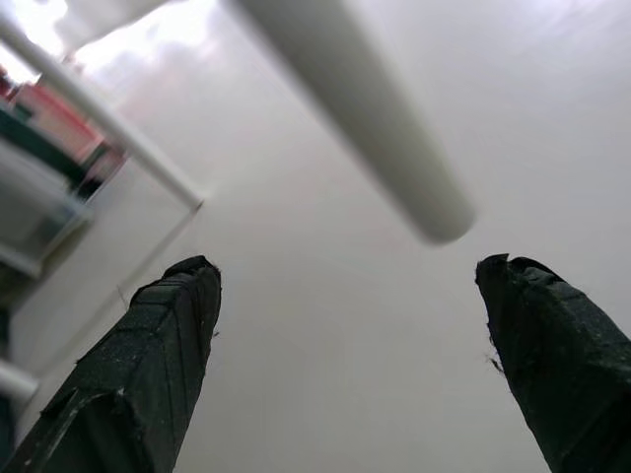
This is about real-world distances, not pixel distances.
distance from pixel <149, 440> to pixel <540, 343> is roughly 7 centimetres
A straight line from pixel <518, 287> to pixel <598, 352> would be 2 centimetres long.
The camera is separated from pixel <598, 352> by 6 centimetres.
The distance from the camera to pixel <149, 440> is 6 centimetres.
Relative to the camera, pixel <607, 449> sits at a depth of 6 centimetres.
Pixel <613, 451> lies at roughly 6 centimetres from the camera.
